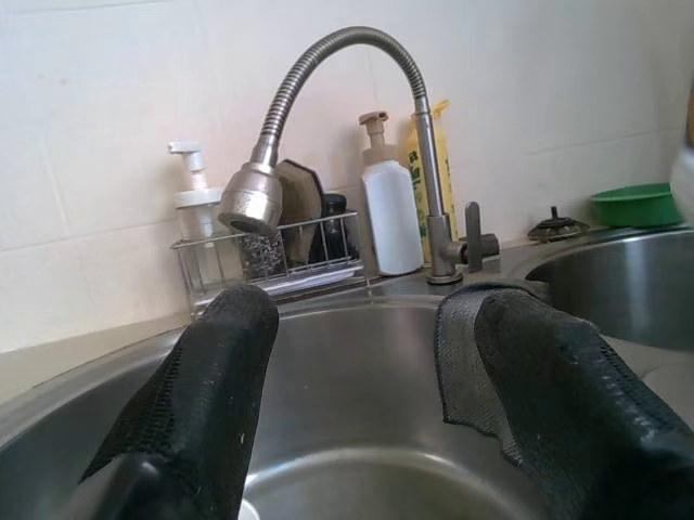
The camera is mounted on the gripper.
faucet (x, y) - (286, 95)
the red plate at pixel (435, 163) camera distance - not found
